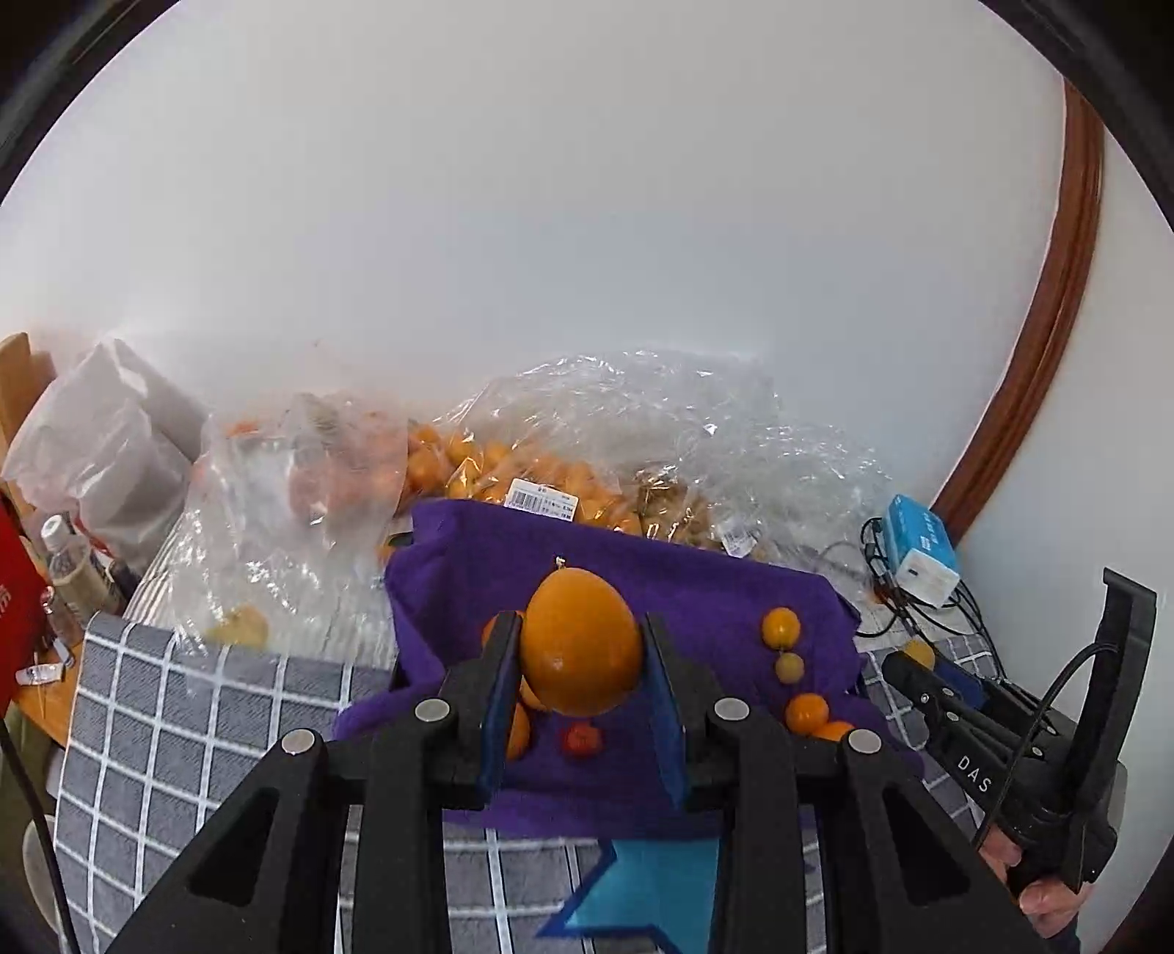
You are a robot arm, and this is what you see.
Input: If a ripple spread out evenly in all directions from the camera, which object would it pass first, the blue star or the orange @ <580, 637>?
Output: The orange.
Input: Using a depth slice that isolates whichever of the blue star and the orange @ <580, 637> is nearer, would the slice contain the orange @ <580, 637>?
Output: Yes.
